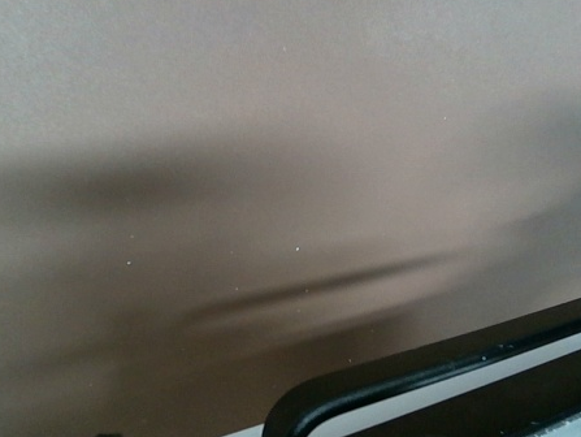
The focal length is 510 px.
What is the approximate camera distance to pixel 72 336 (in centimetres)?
25.4

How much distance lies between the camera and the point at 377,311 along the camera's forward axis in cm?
34.1

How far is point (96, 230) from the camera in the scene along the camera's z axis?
0.818 feet

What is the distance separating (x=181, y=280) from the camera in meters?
0.274

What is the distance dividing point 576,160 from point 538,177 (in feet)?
0.147

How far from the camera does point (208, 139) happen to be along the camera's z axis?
0.873 feet

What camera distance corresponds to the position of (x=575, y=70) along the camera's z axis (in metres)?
0.379

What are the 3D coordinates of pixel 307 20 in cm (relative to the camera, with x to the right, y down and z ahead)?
(0.9, -10.6, 27.8)

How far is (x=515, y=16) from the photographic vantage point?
342mm

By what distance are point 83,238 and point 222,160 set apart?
0.080 m

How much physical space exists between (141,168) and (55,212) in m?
0.045

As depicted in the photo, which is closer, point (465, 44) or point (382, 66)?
point (382, 66)

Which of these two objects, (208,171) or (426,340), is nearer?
(208,171)

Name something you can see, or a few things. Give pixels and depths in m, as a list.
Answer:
- handle (456, 367): 0.157 m

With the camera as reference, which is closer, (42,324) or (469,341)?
(469,341)

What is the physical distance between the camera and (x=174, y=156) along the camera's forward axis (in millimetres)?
260

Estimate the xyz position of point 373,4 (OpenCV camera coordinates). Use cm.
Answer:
(4.7, -12.1, 29.4)

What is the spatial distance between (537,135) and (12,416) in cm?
38.4
